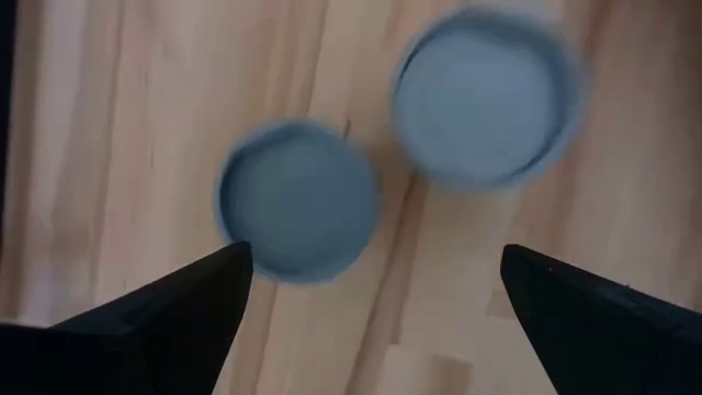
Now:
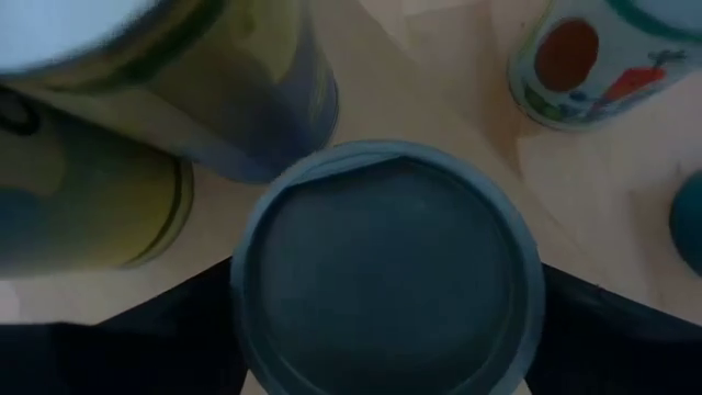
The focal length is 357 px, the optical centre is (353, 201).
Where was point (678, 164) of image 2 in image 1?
out of view
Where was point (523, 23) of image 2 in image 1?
out of view
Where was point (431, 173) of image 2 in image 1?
moved
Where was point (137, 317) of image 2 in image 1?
on the gripper
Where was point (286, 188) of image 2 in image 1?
moved
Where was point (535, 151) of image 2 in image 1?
out of view
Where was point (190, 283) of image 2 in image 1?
on the gripper
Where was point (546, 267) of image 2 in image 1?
on the gripper
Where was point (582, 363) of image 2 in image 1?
on the gripper
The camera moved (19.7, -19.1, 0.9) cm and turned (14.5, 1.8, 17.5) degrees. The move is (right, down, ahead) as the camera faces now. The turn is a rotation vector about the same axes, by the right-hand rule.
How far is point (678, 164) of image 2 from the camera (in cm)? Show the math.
Match in image 1: out of view, so can't triangulate
Depth ≈ 17.0 cm
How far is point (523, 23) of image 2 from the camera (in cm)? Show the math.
Match in image 1: out of view, so can't triangulate
Depth ≈ 18.9 cm
